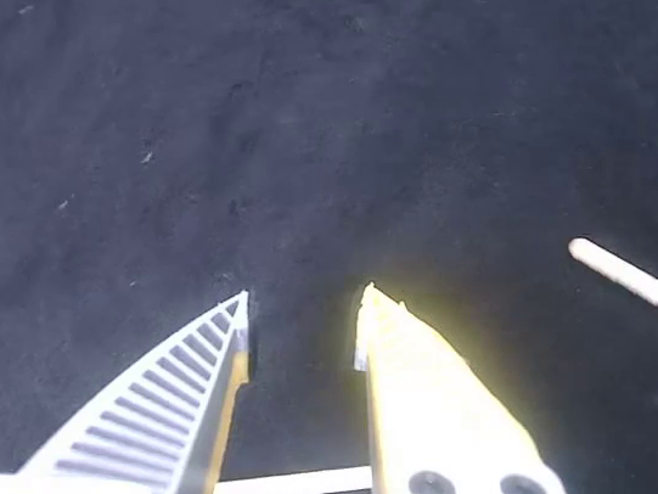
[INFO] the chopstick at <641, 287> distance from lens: 165 mm.
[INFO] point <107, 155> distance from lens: 157 mm.
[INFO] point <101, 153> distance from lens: 157 mm.
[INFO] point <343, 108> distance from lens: 160 mm.
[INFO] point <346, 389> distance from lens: 160 mm.
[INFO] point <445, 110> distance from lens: 162 mm.
